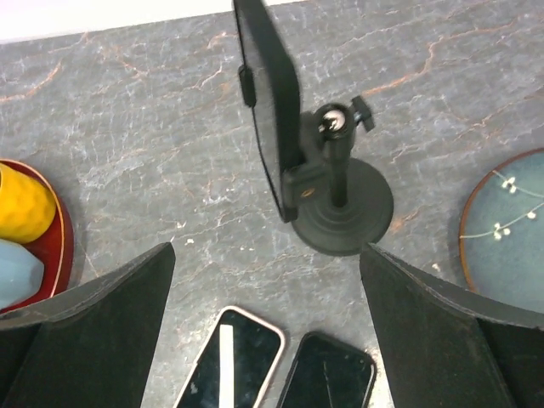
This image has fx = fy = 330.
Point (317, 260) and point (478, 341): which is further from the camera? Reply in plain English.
The farther one is point (317, 260).
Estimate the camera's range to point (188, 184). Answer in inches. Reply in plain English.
I'd say 16.3 in.
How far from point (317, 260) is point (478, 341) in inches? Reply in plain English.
That's roughly 11.5 in.
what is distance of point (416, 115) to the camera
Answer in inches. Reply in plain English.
Around 15.1 in.
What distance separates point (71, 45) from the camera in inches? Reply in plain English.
21.1 in or so.
